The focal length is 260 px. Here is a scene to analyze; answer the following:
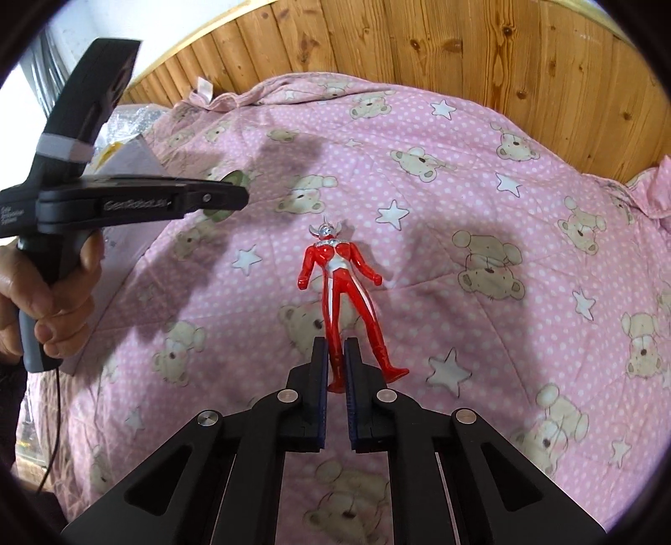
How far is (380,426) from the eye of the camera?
0.069m

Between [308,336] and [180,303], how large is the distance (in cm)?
13.1

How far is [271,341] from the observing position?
173 millimetres

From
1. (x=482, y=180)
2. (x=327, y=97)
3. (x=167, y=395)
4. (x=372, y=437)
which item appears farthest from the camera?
(x=327, y=97)

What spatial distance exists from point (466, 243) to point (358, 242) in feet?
0.280

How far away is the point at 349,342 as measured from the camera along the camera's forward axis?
0.376 feet

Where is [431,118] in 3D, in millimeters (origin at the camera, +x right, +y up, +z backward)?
(109, 176, -230)

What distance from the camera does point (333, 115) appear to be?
0.290m

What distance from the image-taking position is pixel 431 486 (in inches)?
1.65

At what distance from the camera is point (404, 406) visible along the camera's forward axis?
7.2 cm

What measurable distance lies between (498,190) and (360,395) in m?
0.220

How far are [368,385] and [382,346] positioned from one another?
0.047 metres

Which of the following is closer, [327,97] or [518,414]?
[518,414]

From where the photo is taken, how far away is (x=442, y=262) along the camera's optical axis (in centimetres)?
17.4

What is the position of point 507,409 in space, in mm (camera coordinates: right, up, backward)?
(106, -80, -114)

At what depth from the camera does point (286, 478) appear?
0.399 ft

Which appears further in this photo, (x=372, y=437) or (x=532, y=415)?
(x=532, y=415)

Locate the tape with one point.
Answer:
(229,178)
